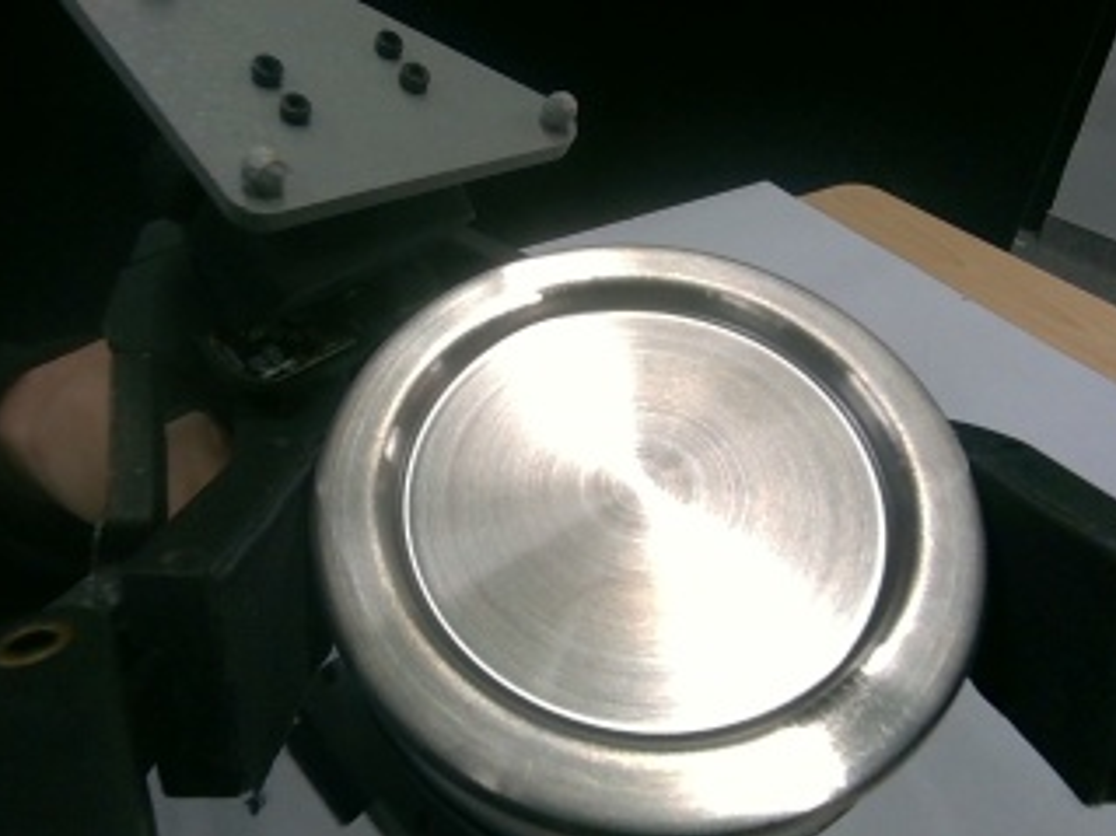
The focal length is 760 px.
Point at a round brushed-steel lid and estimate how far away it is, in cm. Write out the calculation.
Position in the image: (648, 533)
Edge pixels: (321, 552), (978, 529)
Size in the image = √((978 - 321)² + (552 - 529)²) = 657 px
Physical size ≈ 6.5 cm
Depth = focal length × physical size / size in the image = 760 × 6.5 / 657 = 7.5 cm
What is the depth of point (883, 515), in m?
0.078
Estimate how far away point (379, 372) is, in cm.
8.3
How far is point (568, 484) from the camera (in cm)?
7.9
